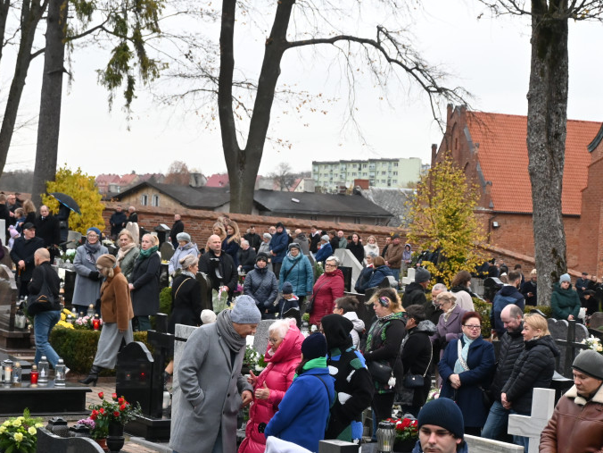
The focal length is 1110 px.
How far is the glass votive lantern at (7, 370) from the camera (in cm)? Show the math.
Endpoints: (8, 359), (8, 385)
Real span ≈ 31.9 cm
Apparent span = 385 − 359 = 26 px
Depth = focal length × real span ÷ apparent span = 1110 × 31.9 ÷ 26 = 1361.9 cm
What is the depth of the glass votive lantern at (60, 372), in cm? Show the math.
Endpoints: (61, 359), (60, 386)
Real span ≈ 32.9 cm
Apparent span = √((61 − 60)² + (386 − 359)²) = 27 px
Depth = focal length × real span ÷ apparent span = 1110 × 32.9 ÷ 27 = 1352.6 cm
